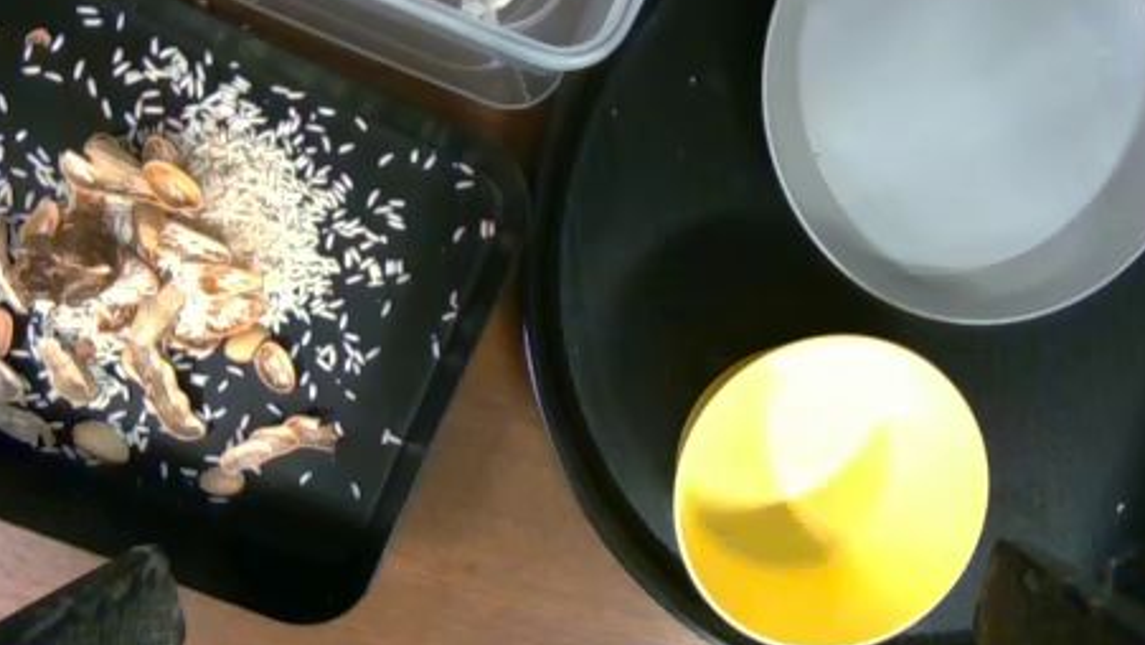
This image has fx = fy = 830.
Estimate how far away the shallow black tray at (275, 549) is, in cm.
29.9
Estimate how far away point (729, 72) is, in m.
0.329
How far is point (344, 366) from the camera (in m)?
0.320
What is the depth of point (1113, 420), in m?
0.362
